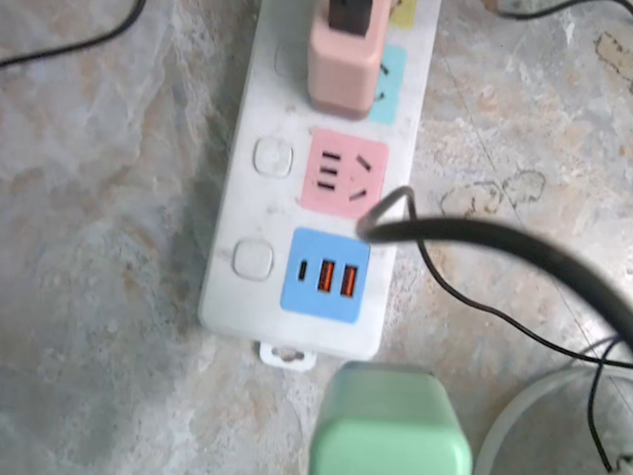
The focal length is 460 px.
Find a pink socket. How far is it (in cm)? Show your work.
Pixel: (345, 172)
Endpoints: (336, 215), (352, 136)
Span in the image = √((352 − 336)² + (215 − 136)²) = 81 px
Real span ≈ 3.3 cm
Distance = focal length × real span / span in the image = 460 × 3.3 / 81 = 18.7 cm
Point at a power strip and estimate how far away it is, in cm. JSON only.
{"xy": [256, 206], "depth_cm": 19.2}
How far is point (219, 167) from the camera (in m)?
0.22
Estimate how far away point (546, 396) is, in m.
0.23
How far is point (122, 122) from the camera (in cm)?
21.5
